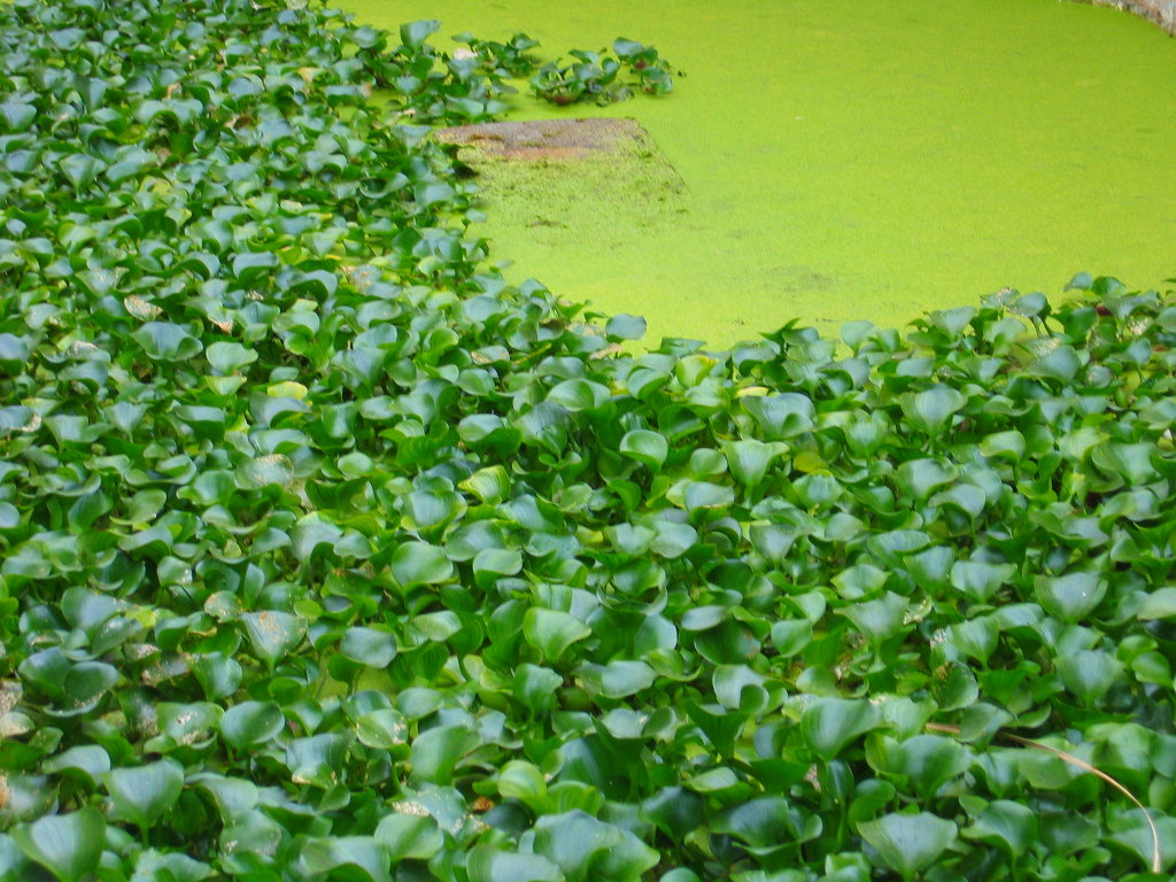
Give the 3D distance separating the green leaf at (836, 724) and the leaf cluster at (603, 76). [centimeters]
209.1
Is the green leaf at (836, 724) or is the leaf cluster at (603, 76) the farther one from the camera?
leaf cluster
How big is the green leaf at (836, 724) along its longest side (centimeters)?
9.6
